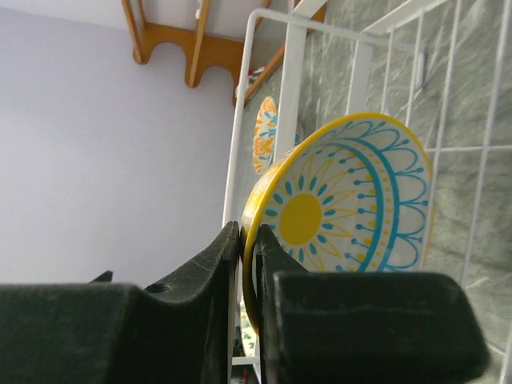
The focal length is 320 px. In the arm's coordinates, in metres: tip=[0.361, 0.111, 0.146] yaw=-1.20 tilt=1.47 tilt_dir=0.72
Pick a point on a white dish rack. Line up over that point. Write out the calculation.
White dish rack: pixel (289, 82)
Going straight down, the gripper lands at: (482, 239)
Offset right in the picture: about -0.033 m
Offset up in the picture: about 0.114 m
Picture right, in the arm's axes = (cos(yaw), sin(yaw)) = (cos(-1.20), sin(-1.20)) = (0.362, -0.932)
Picture up, in the arm's axes = (-sin(yaw), cos(yaw)) = (0.932, 0.362)
Move = offset right * picture right + offset up * picture up = -0.033 * (0.362, -0.932) + 0.114 * (0.932, 0.362) = (0.094, 0.072) m
Goal = tip + move = (0.361, 0.111) + (0.094, 0.072) = (0.455, 0.183) m
Distance to move = sqrt(0.094^2 + 0.072^2) = 0.118 m
Lined up already (within 0.02 m)? 0.118 >= 0.02, so no
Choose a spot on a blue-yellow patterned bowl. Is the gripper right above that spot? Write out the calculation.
Blue-yellow patterned bowl: pixel (342, 202)
Going straight down, the gripper lands at: (482, 239)
Offset right in the picture: about -0.013 m
Offset up in the picture: about 0.020 m
Picture right, in the arm's axes = (cos(yaw), sin(yaw)) = (cos(-1.20), sin(-1.20)) = (0.362, -0.932)
Picture up, in the arm's axes = (-sin(yaw), cos(yaw)) = (0.932, 0.362)
Move = offset right * picture right + offset up * picture up = -0.013 * (0.362, -0.932) + 0.020 * (0.932, 0.362) = (0.014, 0.019) m
Goal = tip + move = (0.361, 0.111) + (0.014, 0.019) = (0.375, 0.130) m
Distance to move = sqrt(0.014^2 + 0.019^2) = 0.024 m
Lined up (within 0.02 m)? 0.024 >= 0.02, so no
